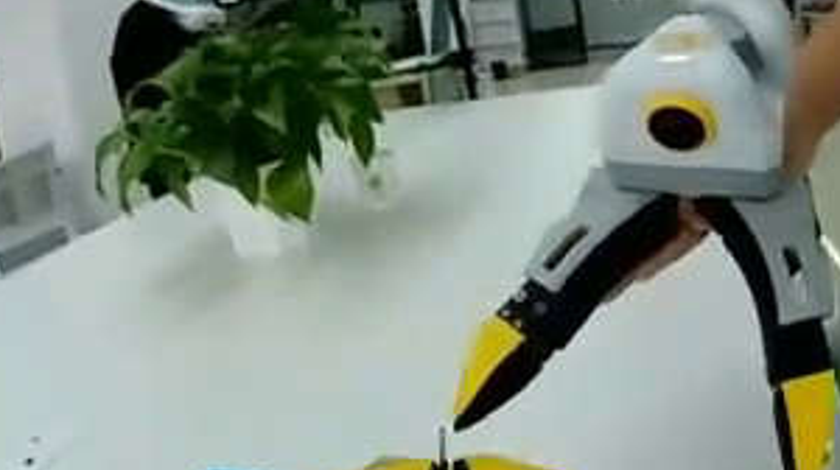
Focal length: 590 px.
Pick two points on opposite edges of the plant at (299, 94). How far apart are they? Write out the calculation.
Physical size ≈ 33.9 cm
Edge pixels: (170, 192), (378, 35)
Apparent size = √((378 − 170)² + (192 − 35)²) = 261 px
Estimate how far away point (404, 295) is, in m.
0.592
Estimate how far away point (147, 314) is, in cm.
63.2
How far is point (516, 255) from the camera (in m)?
0.642
